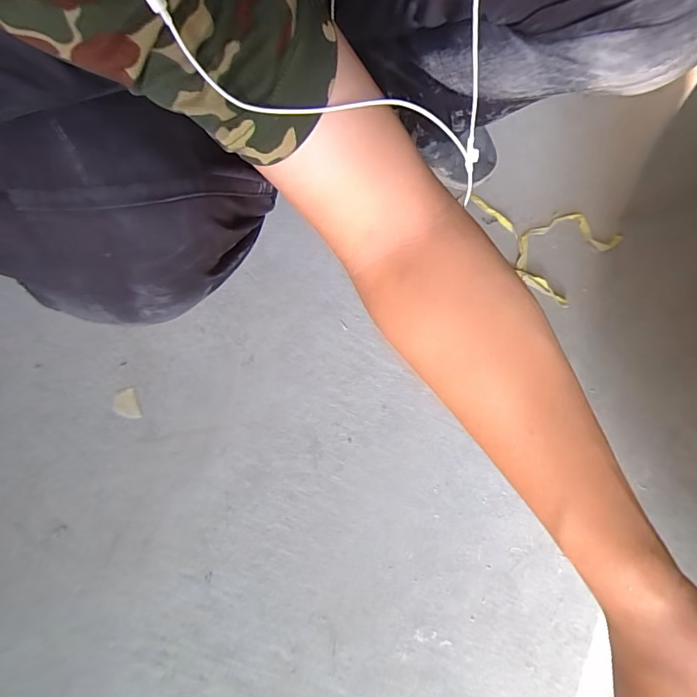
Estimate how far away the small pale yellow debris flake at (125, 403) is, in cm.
53.6
